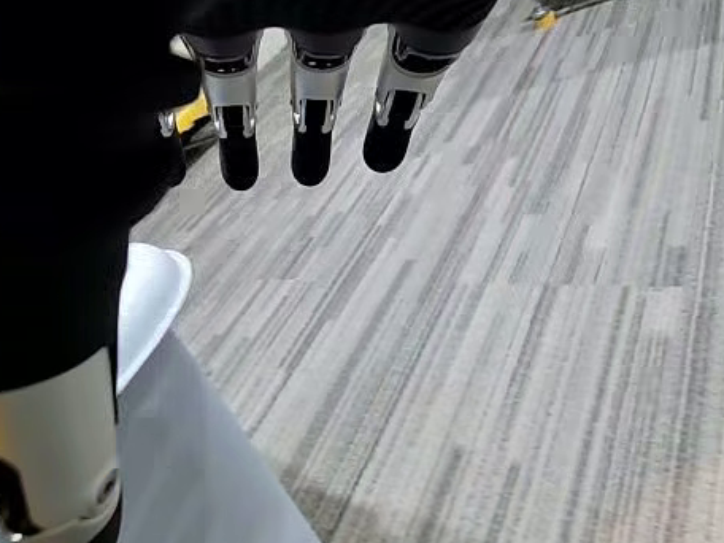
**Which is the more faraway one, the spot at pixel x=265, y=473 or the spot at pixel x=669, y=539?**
spot at pixel x=669, y=539

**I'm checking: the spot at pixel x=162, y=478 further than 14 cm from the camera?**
yes

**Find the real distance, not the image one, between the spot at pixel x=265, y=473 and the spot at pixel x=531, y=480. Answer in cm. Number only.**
38.1

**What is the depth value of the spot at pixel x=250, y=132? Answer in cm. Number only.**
16.8

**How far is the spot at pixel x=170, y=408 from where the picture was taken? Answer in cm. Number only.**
20.8

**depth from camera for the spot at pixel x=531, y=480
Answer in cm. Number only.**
56.9

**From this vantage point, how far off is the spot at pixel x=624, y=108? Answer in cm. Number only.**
101.5

